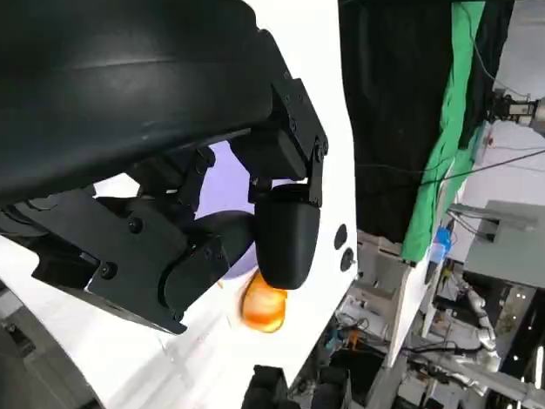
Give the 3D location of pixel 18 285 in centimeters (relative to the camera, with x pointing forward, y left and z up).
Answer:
(23.6, 17.5, -5.6)

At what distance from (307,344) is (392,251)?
1.770ft

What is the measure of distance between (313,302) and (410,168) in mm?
484

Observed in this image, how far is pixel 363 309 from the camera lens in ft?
8.263

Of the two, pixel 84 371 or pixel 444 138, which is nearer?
pixel 84 371

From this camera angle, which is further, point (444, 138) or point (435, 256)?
point (435, 256)

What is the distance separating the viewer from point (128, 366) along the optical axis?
0.329 meters

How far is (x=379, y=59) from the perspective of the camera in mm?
826

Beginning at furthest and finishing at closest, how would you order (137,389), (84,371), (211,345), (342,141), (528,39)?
(528,39), (342,141), (211,345), (137,389), (84,371)

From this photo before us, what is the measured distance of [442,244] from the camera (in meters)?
1.367

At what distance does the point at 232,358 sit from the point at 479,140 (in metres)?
1.312

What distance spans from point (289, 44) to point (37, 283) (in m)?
0.368

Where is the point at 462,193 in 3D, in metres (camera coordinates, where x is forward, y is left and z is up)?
(1.813, -1.021, 0.059)

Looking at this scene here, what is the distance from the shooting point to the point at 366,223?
3.586ft

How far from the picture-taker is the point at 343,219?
693 mm

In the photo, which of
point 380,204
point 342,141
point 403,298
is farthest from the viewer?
point 403,298

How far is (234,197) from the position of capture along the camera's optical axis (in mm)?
402

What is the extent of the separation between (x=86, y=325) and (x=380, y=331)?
2.533 metres

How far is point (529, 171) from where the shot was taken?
5.402ft

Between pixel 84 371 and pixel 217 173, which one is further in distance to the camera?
pixel 217 173

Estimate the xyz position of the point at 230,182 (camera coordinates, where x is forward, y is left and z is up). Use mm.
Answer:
(390, 47, 25)

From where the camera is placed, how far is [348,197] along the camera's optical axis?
0.690 meters

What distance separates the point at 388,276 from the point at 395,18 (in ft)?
7.308
